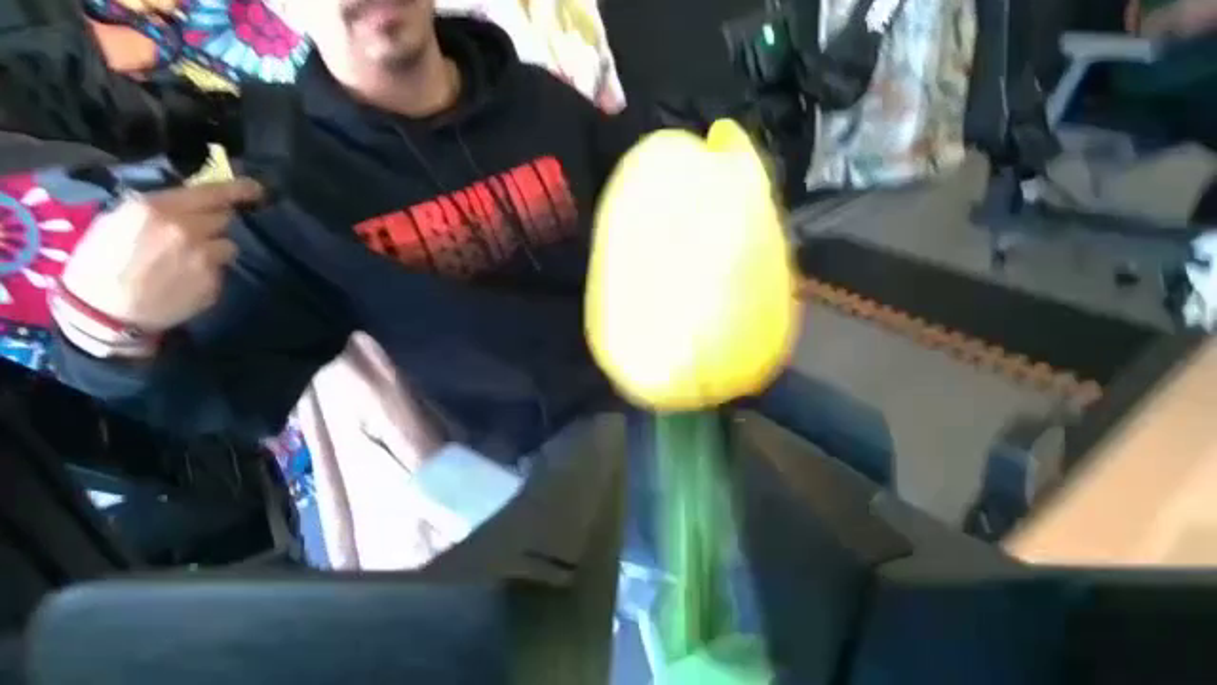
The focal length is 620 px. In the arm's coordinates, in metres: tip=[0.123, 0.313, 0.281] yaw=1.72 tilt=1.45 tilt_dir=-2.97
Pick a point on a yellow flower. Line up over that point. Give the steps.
Yellow flower: at (693, 267)
Going straight down, the gripper lands at: (666, 443)
Error right in the picture ≈ 0.009 m
Error up in the picture ≈ 0.014 m
Picture right, in the arm's axes = (cos(yaw), sin(yaw)) = (cos(1.72), sin(1.72)) = (-0.149, 0.989)
Picture up, in the arm's axes = (-sin(yaw), cos(yaw)) = (-0.989, -0.149)
Move = error right × picture right + error up × picture up = 0.009 × (-0.149, 0.989) + 0.014 × (-0.989, -0.149) = (-0.015, 0.007) m
New position = tip + move = (0.123, 0.313) + (-0.015, 0.007) = (0.108, 0.320) m
Distance to move = √((-0.015)² + 0.007²) = 0.017 m
Lined up before moving (within 0.02 m)? 0.017 < 0.02, so yes
